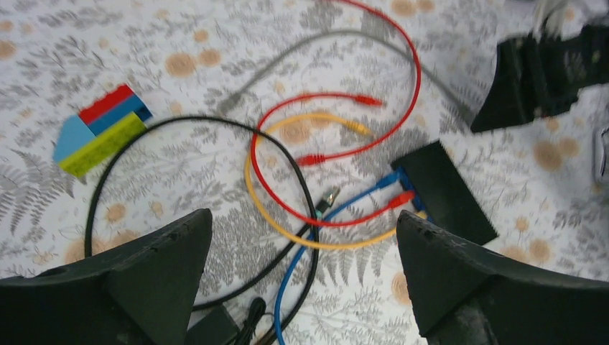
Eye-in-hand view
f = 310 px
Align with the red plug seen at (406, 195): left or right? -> right
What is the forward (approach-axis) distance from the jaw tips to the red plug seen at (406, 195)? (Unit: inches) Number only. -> 5.7
